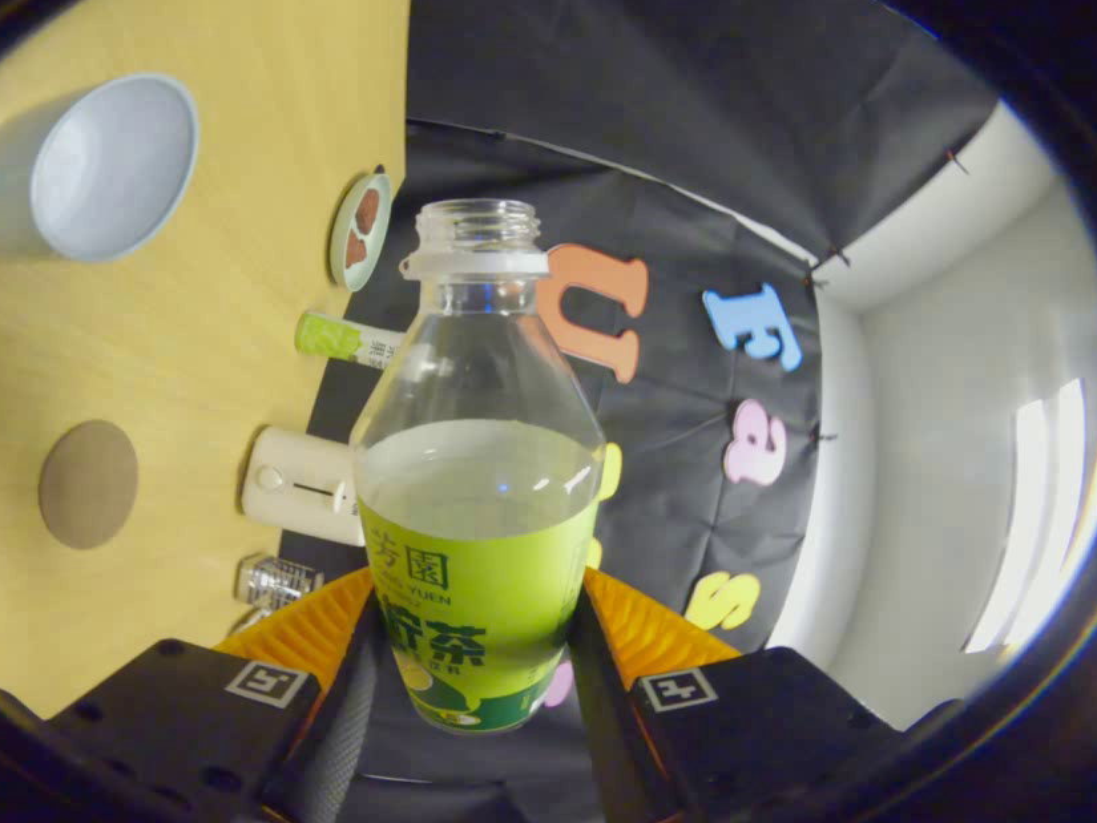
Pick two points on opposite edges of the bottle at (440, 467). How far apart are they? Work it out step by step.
Actual span ~ 5.6 cm
Edge pixels: (354, 472), (601, 460)
Apparent span = sqrt((601 - 354)**2 + (472 - 460)**2) = 247 px
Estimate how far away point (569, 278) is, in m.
0.915
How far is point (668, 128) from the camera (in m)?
0.800
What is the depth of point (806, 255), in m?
1.083
